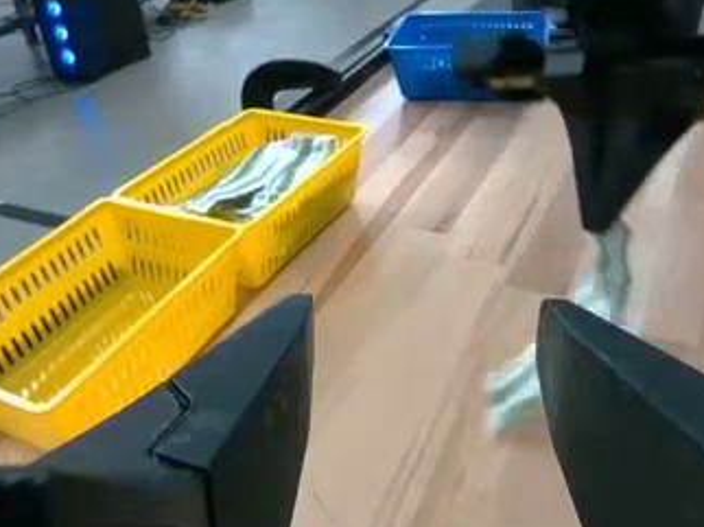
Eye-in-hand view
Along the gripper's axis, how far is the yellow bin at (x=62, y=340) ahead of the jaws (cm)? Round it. 27 cm more.
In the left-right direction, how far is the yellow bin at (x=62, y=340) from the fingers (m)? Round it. 0.19 m to the left, more or less.
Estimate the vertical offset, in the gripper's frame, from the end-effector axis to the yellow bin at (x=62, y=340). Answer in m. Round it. Shift 0.16 m down.
